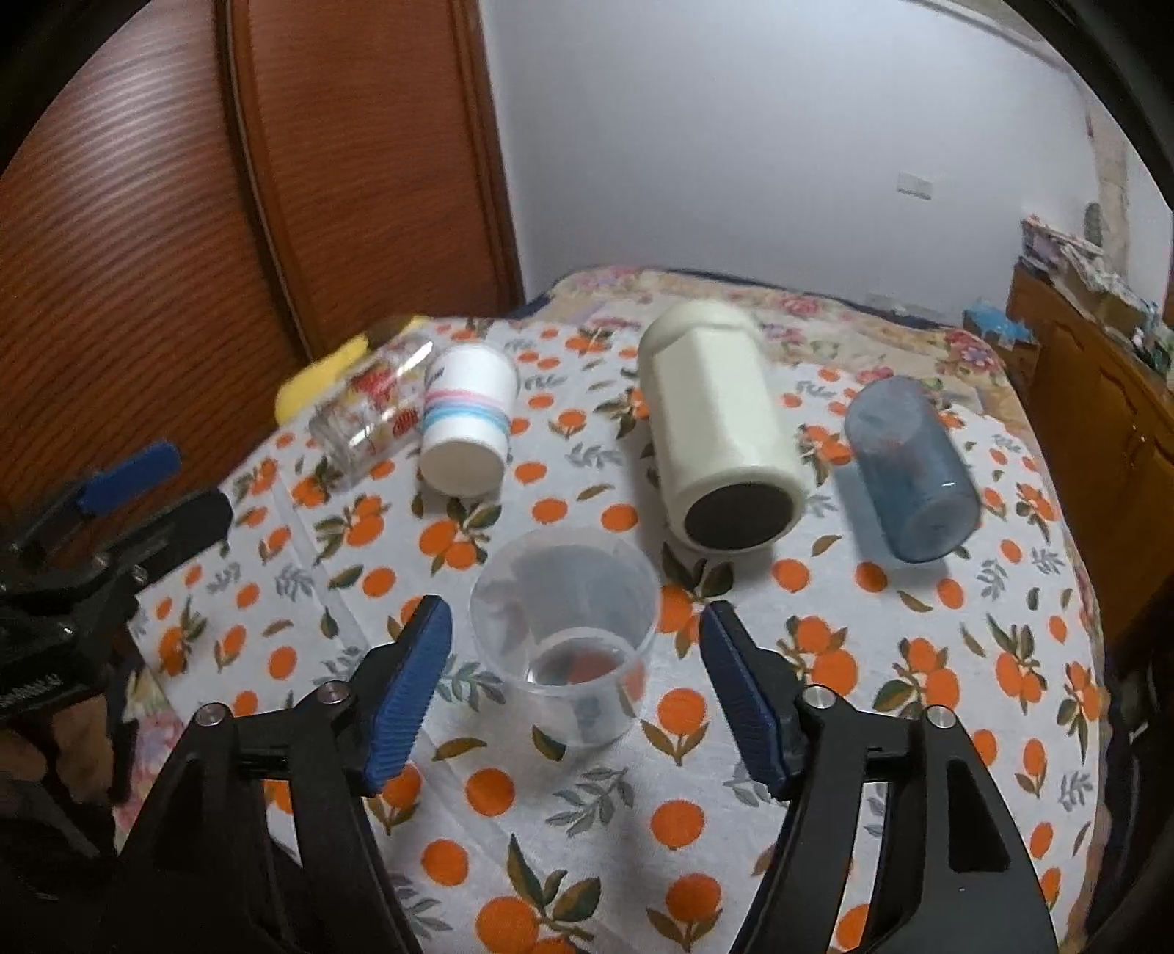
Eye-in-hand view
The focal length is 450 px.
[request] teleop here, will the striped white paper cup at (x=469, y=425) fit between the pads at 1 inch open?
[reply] No.
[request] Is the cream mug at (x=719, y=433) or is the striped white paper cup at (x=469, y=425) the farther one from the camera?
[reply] The striped white paper cup.
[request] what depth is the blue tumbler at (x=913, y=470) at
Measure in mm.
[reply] 187 millimeters.
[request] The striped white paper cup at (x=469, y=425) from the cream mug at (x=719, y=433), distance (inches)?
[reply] 5.3 inches.
